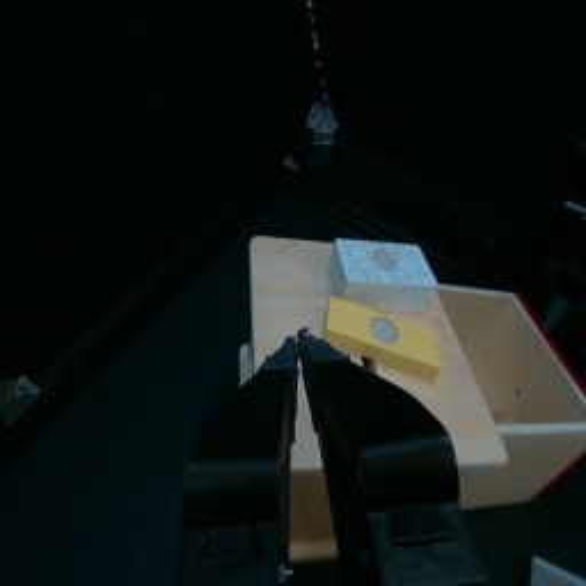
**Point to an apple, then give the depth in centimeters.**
This photo doesn't show any apple.

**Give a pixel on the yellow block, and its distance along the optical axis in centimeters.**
(385,335), 22.6 centimeters

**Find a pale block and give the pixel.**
(381,268)

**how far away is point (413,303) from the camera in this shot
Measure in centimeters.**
25.4 centimeters

